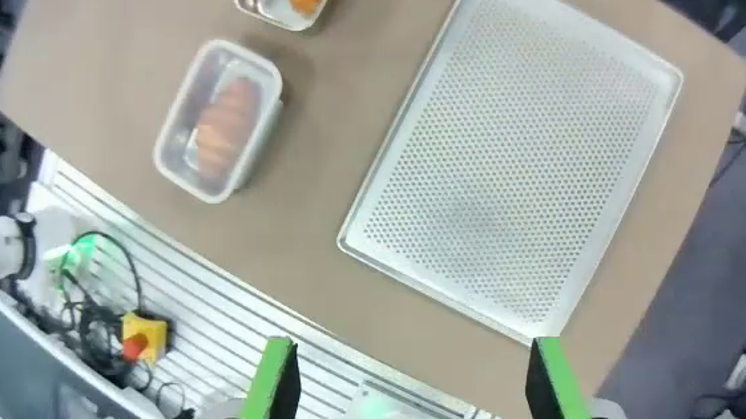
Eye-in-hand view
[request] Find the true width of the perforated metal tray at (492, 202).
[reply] roughly 0.308 m
